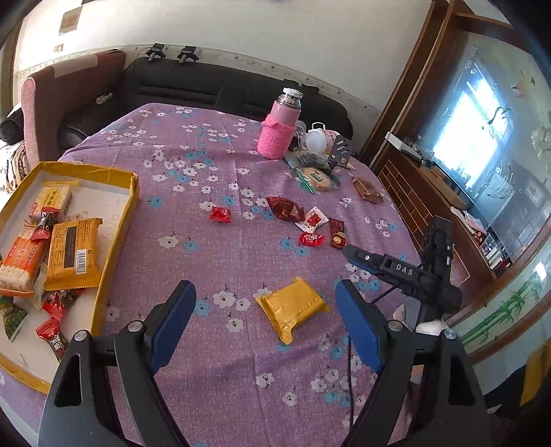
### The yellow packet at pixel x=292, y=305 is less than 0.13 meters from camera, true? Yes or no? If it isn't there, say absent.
no

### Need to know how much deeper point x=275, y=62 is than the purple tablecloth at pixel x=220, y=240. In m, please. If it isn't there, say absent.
1.014 meters

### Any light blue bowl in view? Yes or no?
no

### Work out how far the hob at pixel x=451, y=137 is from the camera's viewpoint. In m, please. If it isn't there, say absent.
absent

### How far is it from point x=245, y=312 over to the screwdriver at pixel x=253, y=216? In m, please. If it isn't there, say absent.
absent

